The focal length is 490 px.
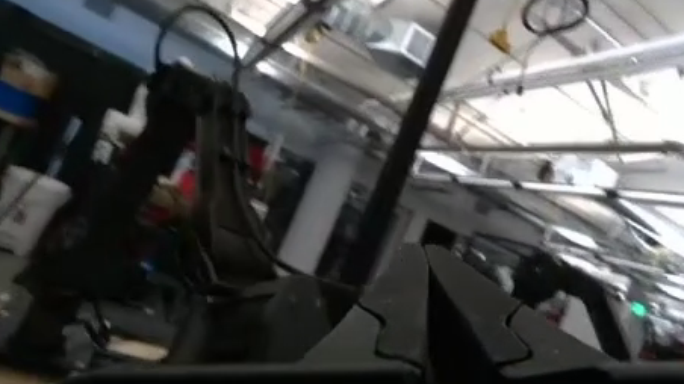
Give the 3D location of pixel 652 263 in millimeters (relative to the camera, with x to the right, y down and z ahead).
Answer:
(3193, 740, 4772)

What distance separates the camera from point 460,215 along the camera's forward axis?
520.7cm

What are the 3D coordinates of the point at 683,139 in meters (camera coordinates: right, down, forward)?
(2.878, -0.440, 3.885)

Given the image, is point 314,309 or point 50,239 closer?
point 314,309

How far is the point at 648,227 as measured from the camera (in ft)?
15.829

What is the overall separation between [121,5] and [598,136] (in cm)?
456.2

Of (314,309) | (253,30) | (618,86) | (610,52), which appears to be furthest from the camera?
(253,30)

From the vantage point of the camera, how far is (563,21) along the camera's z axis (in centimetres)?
268.4

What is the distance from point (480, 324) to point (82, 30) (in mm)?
5091

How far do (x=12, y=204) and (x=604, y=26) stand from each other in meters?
4.509

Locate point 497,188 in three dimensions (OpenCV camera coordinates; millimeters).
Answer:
(1696, -41, 5232)

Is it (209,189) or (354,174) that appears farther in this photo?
(354,174)

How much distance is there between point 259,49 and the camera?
4634 millimetres

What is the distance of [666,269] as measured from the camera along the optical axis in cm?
471.5

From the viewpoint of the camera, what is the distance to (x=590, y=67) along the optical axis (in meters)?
3.254

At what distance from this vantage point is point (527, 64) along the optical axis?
368.7cm

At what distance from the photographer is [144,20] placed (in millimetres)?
4597

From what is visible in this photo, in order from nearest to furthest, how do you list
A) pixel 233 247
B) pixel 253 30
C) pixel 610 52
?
pixel 233 247, pixel 610 52, pixel 253 30

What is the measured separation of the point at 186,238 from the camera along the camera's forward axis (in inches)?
15.87

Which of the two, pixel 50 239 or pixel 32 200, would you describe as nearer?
pixel 50 239

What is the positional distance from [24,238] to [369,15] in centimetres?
322.6

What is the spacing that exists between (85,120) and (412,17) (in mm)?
2875

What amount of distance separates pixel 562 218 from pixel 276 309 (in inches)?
211.76
